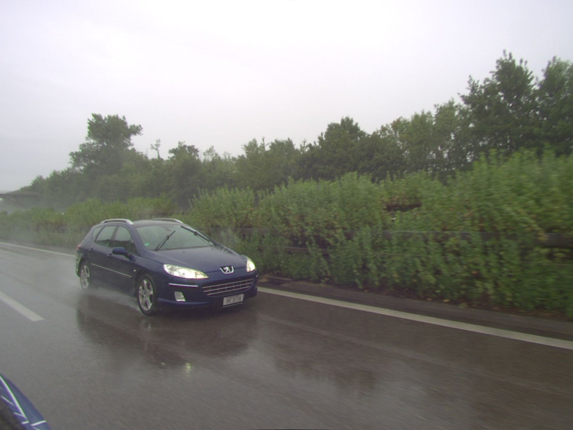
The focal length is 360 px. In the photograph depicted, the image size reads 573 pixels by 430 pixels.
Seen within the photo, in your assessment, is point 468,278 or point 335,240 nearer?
point 468,278

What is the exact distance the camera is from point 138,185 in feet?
200

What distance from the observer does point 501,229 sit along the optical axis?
5414 millimetres

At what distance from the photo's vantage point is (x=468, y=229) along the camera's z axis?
265 inches

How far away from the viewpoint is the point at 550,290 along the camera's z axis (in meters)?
4.88

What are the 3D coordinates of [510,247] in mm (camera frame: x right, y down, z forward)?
(3495, 484, 5501)

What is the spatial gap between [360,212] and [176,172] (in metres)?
45.7

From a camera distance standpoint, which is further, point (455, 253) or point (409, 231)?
point (409, 231)

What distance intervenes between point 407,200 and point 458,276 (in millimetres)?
3096

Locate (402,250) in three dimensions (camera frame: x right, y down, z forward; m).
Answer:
(2.50, 0.73, 7.64)

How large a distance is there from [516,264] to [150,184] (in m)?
62.7

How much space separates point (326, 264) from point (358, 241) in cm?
86

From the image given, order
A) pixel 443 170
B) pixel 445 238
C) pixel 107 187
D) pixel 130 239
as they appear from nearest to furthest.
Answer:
pixel 445 238 < pixel 130 239 < pixel 443 170 < pixel 107 187

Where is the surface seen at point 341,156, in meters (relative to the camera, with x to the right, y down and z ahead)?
(5.34, -5.50, 34.40)

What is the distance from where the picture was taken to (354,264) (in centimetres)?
677

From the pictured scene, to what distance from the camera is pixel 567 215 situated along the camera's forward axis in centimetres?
498

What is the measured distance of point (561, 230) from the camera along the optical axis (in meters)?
4.97

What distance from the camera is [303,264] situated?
789 cm

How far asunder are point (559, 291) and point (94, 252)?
7.82m

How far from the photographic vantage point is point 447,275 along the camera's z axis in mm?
5684

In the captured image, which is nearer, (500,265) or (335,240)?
(500,265)

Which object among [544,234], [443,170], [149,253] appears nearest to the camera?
[544,234]

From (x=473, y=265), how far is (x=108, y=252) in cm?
643
